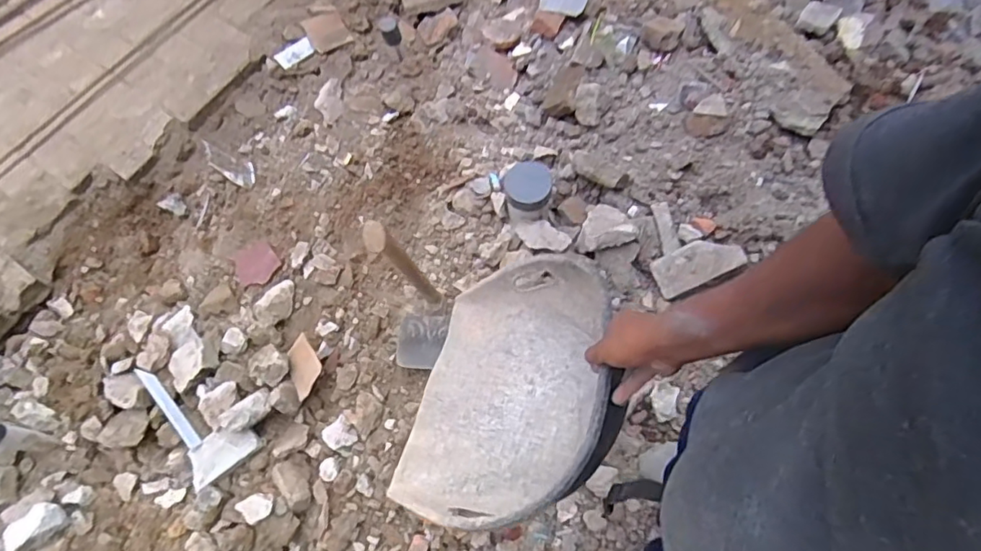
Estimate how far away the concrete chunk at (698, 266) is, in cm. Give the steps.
Edges: (656, 284), (741, 247)
Actual span ~ 23.2 cm
Span in the image = sqrt((741 - 656)**2 + (284 - 247)**2) = 93 px
Focal length ~ 570 px
Depth = focal length * actual span / span in the image = 570 * 23.2 / 93 = 142.2 cm
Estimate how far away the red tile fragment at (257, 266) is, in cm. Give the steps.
Edges: (233, 263), (281, 263)
Actual span ~ 12.7 cm
Span in the image = 281 - 233 = 48 px
Depth = focal length * actual span / span in the image = 570 * 12.7 / 48 = 150.8 cm
